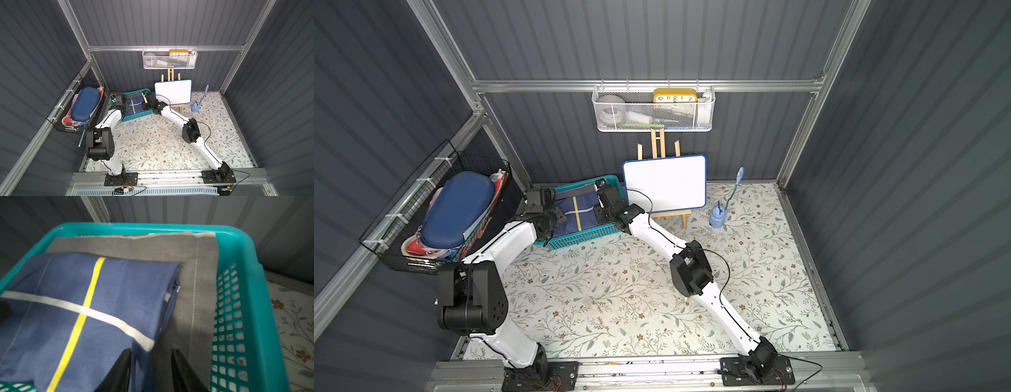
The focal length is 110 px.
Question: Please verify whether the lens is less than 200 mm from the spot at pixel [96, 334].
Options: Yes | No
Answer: Yes

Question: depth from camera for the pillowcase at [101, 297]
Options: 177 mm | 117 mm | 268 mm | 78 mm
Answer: 117 mm

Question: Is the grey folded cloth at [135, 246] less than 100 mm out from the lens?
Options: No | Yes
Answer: No

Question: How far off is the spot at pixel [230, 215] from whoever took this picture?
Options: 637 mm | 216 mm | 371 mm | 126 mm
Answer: 216 mm

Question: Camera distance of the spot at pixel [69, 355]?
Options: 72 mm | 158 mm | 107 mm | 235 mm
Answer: 107 mm

